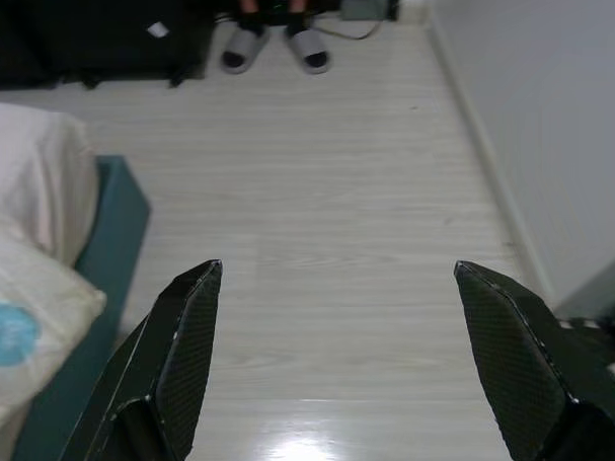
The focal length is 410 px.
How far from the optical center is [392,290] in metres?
0.870

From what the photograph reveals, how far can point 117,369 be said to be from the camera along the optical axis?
0.072m

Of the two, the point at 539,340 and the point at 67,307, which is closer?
the point at 539,340

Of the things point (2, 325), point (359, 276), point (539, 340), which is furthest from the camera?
point (359, 276)

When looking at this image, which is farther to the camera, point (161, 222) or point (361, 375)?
point (161, 222)

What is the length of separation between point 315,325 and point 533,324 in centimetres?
77.4

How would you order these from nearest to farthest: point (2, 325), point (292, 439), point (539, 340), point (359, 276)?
point (539, 340) → point (2, 325) → point (292, 439) → point (359, 276)

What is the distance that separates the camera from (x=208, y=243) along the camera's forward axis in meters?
0.936

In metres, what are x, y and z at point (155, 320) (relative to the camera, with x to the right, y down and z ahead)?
(-0.030, 0.018, 0.082)

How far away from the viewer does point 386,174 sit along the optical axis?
3.431 ft

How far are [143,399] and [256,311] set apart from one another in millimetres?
798

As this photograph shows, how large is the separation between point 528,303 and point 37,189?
2.224 feet

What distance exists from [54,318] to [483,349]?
0.534 meters

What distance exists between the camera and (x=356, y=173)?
1.050 metres

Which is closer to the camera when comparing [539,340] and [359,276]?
[539,340]

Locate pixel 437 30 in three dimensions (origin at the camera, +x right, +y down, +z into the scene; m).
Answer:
(0.411, -0.632, 1.306)

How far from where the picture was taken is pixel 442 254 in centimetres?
91.3

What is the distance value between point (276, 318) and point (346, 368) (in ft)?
0.547

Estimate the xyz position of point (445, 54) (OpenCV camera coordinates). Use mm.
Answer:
(413, -528, 1237)

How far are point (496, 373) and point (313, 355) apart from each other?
745mm

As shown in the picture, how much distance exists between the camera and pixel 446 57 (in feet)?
4.029

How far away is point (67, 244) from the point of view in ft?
2.150

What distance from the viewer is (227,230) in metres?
0.955
